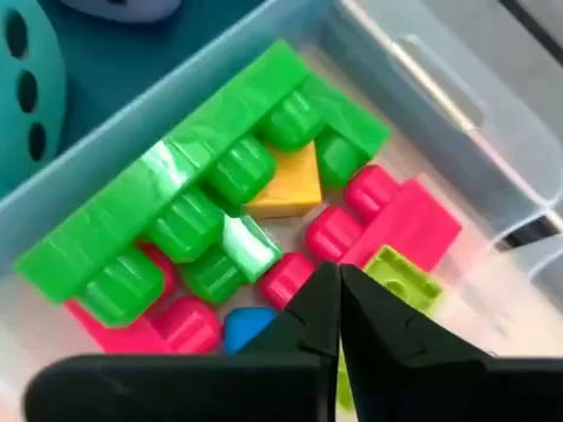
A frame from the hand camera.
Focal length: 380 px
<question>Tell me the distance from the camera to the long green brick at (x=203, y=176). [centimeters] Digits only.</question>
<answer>14.4</answer>
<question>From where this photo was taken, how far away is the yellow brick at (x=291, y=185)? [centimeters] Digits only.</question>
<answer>17.4</answer>
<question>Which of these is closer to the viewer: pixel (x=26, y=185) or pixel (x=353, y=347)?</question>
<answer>pixel (x=353, y=347)</answer>
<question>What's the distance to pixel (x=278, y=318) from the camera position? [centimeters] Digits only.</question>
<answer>7.2</answer>
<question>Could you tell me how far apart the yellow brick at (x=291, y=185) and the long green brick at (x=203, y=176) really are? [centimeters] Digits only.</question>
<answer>4.5</answer>
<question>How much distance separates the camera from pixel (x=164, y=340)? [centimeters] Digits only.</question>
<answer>15.7</answer>
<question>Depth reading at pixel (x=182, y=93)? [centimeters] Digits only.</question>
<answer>14.8</answer>
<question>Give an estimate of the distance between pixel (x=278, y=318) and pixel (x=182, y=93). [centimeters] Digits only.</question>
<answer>10.7</answer>
